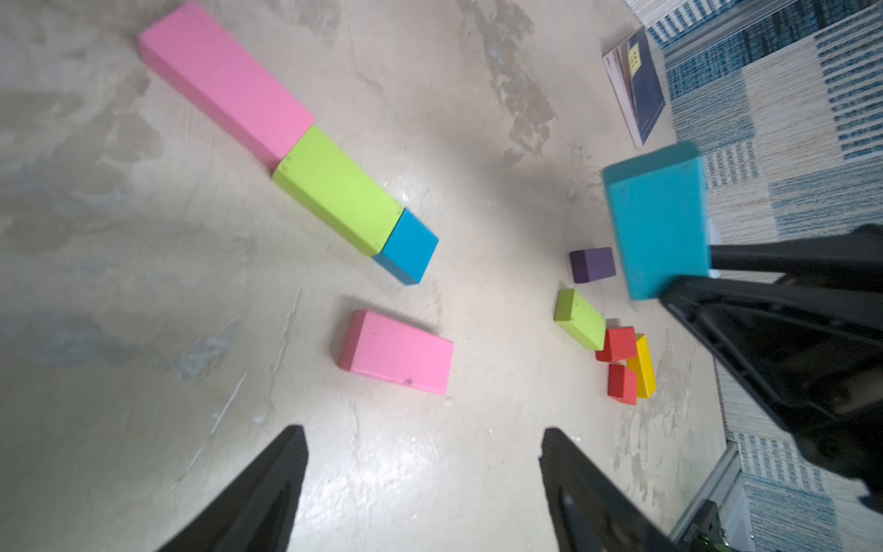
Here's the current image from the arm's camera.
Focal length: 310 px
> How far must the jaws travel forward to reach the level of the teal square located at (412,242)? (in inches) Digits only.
3.7
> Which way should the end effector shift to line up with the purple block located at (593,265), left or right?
right
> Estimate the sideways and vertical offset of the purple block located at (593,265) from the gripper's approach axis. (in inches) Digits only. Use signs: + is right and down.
6.1, 1.6
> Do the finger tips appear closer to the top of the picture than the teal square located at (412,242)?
no
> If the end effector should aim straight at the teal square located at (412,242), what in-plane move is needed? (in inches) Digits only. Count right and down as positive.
-0.4, -0.9
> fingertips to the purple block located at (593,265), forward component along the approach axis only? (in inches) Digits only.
7.8
